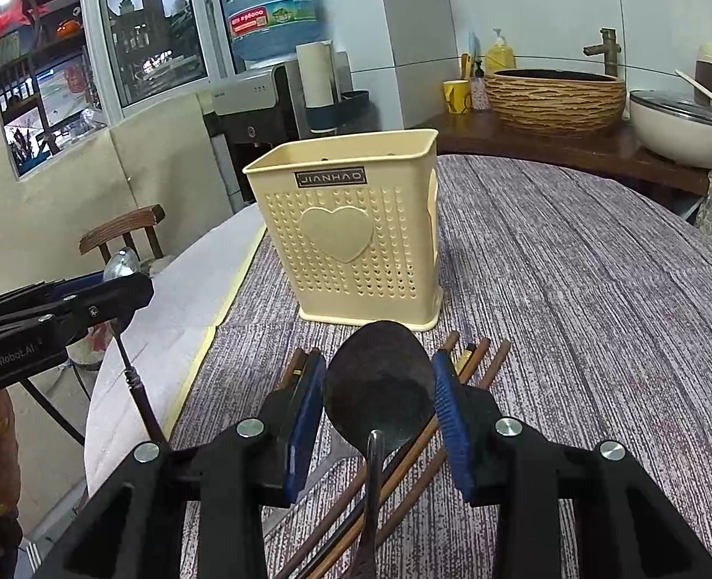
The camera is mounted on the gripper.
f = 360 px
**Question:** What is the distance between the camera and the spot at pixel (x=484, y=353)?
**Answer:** The camera is 10.4 in from the spot at pixel (x=484, y=353).

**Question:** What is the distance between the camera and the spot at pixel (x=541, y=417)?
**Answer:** The camera is 8.3 in from the spot at pixel (x=541, y=417).

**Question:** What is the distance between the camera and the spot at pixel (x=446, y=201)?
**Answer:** The camera is 19.2 in from the spot at pixel (x=446, y=201).

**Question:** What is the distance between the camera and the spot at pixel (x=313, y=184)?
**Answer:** The camera is 9.5 in from the spot at pixel (x=313, y=184).

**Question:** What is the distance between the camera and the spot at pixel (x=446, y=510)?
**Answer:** The camera is 7.0 in from the spot at pixel (x=446, y=510).

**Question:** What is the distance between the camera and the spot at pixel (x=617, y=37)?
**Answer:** The camera is 25.0 in from the spot at pixel (x=617, y=37).

